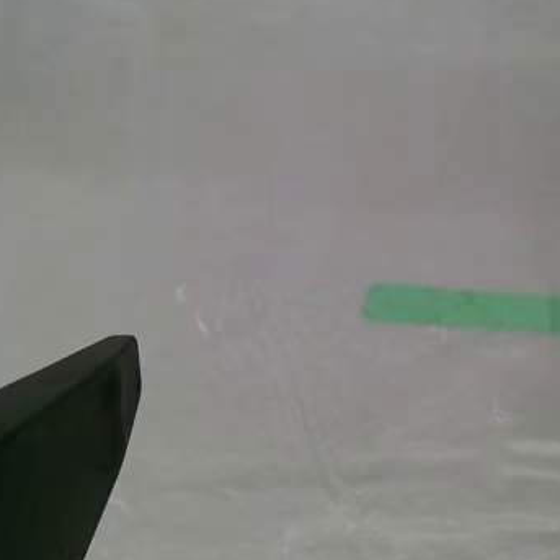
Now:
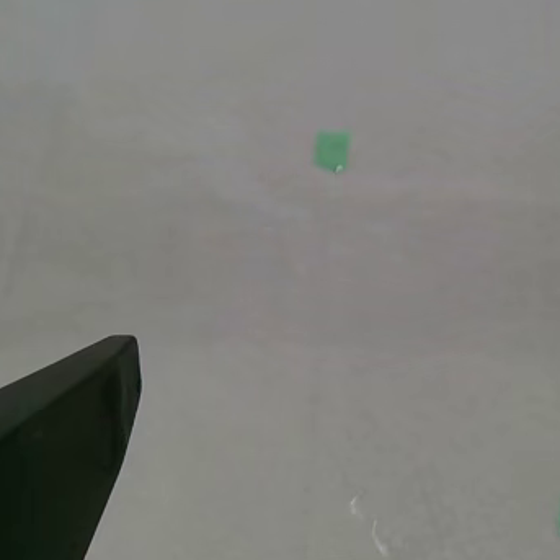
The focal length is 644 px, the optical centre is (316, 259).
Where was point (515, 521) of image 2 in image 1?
[327, 307]
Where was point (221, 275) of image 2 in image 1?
[60, 73]
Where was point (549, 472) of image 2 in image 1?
[363, 267]
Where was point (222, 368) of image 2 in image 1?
[60, 166]
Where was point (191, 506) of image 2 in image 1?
[29, 293]
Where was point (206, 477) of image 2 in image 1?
[44, 267]
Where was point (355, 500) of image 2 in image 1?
[184, 288]
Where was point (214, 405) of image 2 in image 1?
[52, 201]
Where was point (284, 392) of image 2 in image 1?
[122, 190]
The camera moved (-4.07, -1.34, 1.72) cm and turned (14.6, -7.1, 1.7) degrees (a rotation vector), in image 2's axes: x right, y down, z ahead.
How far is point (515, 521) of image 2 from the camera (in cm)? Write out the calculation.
In image 1: (327, 307)
Lens distortion: small
With the camera's turn undone = (327, 307) rotated by (-14.6, 7.1, -1.7) degrees = (415, 479)
Disparity in x = 415 - 515 = -100 px
Pixels from centre = 415 - 316 = 99 px
Depth = (focal length * move right - pixels from centre * move ahead) / disparity = (644 * (-4.07) - 99 * 1.72) / (-100) = (-2621.08 - 170.28) / (-100) = -2791.36 / (-100) = 27.9 cm
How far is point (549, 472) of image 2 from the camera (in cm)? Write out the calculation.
In image 1: (363, 267)
Lens distortion: small
With the camera's turn undone = (363, 267) rotated by (-14.6, 7.1, -1.7) degrees = (451, 434)
Disparity in x = 451 - 549 = -98 px
Pixels from centre = 451 - 316 = 135 px
Depth = (focal length * move right - pixels from centre * move ahead) / disparity = (644 * (-4.07) - 135 * 1.72) / (-98) = (-2621.08 - 232.2) / (-98) = -2853.28 / (-98) = 29.1 cm
